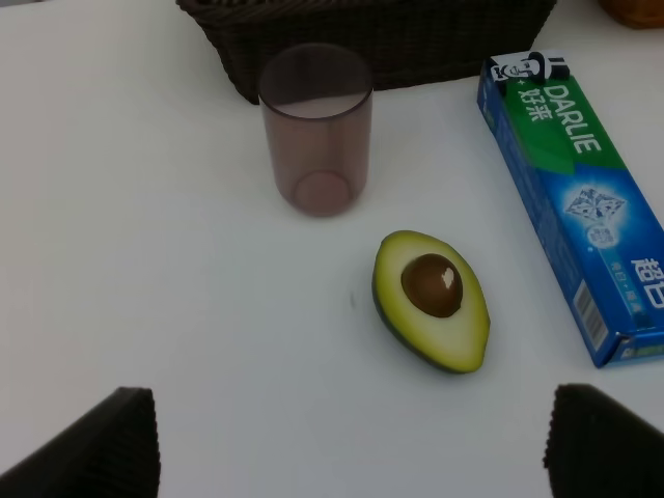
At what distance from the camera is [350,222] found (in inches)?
16.78

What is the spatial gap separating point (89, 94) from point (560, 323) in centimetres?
38.4

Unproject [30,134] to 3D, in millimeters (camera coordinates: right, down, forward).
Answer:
(-222, -82, 472)

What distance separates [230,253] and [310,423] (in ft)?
0.41

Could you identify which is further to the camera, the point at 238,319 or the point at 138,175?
the point at 138,175

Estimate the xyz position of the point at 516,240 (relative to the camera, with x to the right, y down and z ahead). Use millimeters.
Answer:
(123, -3, 419)

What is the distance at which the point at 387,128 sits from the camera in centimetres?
47.9

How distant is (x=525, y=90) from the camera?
43.9 centimetres

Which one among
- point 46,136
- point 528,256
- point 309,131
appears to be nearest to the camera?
point 309,131

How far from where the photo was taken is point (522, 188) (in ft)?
1.41

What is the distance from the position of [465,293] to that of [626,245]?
0.10 metres

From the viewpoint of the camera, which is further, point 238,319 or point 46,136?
point 46,136

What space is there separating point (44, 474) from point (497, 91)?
0.42 m

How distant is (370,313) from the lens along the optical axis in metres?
0.39

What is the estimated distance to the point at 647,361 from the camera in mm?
372

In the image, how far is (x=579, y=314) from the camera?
0.38m

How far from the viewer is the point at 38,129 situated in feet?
1.56

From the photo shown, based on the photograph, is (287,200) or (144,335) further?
(287,200)

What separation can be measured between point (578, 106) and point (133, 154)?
12.37 inches

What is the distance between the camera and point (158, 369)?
36.5 cm

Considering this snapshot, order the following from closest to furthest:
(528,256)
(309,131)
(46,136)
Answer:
(309,131) < (528,256) < (46,136)

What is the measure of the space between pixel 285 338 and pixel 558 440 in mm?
270

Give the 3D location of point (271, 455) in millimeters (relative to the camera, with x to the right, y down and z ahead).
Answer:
(-32, 113, 340)
